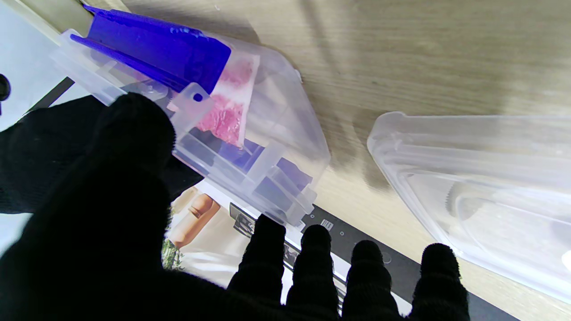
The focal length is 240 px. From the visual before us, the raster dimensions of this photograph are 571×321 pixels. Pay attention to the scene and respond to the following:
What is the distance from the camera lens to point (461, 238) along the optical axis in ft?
0.510

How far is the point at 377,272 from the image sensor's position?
0.127 meters

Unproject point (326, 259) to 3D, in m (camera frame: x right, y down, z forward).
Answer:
(0.019, 0.050, 0.126)

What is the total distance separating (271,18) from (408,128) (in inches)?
2.83

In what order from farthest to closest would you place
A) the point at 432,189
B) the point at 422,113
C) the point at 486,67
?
1. the point at 432,189
2. the point at 422,113
3. the point at 486,67

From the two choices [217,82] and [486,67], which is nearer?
[486,67]

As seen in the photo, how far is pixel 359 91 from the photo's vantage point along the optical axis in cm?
10.1

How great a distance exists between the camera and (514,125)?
0.072m

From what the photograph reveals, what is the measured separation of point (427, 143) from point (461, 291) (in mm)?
64

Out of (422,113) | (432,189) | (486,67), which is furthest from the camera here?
(432,189)

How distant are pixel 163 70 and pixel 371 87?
9.5cm

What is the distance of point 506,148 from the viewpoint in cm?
8.0

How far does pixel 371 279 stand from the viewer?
0.124 m

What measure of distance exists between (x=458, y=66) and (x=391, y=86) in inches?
0.93

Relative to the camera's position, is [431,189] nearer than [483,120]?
No

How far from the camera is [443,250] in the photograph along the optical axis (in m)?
0.123

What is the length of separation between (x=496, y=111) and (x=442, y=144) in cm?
2.6

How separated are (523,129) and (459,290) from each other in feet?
0.230

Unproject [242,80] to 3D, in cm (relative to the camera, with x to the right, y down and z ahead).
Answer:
(-2.1, -3.6, 10.6)

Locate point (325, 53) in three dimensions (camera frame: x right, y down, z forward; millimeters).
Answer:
(14, -42, 94)

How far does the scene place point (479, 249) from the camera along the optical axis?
15.1 cm

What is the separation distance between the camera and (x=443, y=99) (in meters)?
0.081
